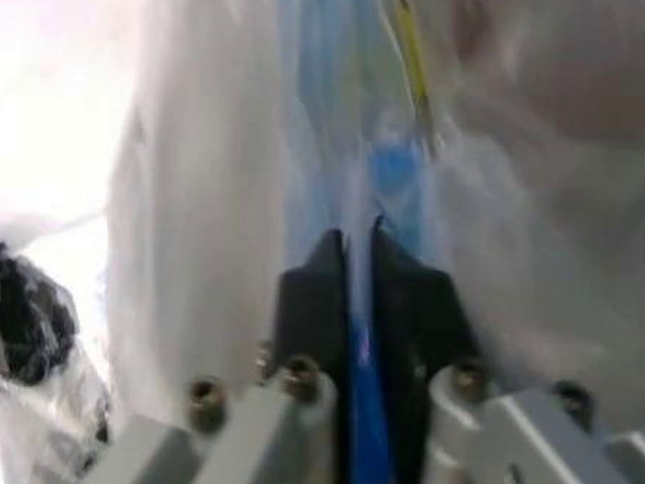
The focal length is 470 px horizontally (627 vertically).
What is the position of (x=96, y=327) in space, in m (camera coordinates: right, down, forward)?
(-0.186, 0.053, 0.384)

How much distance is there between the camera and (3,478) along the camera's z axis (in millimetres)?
336

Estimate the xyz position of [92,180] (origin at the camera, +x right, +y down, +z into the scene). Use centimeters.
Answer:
(-21.8, -4.3, 44.4)

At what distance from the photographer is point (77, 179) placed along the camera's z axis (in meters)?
0.440

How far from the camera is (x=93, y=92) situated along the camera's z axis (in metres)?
0.470

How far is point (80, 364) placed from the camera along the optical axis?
37.4 centimetres

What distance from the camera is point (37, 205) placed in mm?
419

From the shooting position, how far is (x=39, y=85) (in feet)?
1.482

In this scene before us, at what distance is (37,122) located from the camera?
440 mm

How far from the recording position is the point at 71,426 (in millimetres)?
364

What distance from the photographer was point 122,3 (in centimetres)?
51.0
